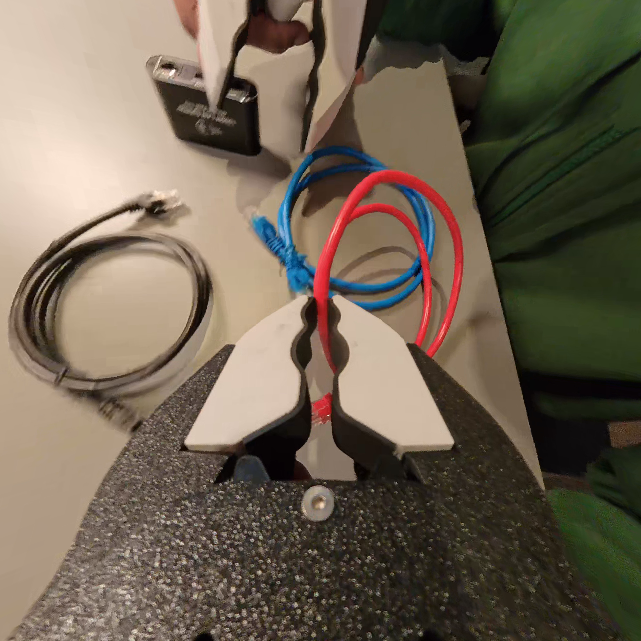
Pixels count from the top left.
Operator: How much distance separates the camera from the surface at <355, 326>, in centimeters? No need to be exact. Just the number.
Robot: 10
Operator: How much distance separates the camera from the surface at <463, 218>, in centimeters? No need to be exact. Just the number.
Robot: 27
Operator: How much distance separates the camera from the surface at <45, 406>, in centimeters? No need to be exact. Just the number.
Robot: 17
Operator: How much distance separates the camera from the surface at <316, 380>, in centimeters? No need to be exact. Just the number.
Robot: 20
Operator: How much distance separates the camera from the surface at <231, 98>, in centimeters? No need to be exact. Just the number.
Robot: 20
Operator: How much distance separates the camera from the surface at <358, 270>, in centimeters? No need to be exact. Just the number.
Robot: 23
